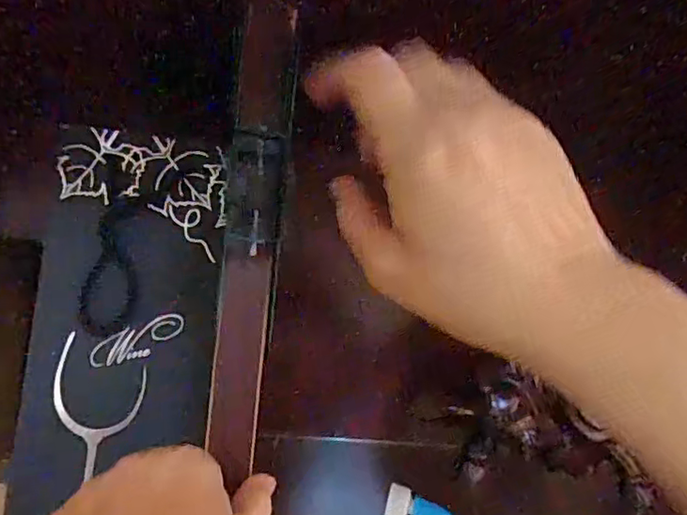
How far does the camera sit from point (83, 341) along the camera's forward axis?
363 millimetres

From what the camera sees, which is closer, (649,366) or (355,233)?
(649,366)

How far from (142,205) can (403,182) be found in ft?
0.75

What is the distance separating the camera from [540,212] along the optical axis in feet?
0.68

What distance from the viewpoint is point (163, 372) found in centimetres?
37.6

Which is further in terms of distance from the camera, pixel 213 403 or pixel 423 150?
pixel 213 403

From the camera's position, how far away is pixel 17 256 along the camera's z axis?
47.2 centimetres

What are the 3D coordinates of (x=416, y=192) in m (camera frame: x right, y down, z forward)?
(0.025, -0.022, 0.205)

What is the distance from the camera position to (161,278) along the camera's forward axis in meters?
0.38

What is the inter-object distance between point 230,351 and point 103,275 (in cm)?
11.5

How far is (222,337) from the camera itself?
1.022 feet

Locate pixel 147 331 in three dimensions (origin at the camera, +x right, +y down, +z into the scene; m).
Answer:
(-0.124, 0.046, 0.376)

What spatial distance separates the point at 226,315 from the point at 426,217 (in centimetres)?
14.6

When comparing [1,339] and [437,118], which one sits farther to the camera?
[1,339]

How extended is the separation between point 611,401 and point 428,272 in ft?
0.24

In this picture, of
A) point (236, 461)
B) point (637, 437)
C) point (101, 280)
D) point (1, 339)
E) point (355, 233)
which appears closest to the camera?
point (637, 437)

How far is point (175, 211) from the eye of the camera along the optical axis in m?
0.39

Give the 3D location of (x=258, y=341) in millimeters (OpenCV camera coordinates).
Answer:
(-45, 44, 315)

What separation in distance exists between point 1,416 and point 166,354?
0.19m

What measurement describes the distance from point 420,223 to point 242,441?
0.547ft

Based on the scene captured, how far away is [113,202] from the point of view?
1.234 ft

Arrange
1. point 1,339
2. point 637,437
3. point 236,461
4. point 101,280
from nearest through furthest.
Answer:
point 637,437, point 236,461, point 101,280, point 1,339

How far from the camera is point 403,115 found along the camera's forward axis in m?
0.20
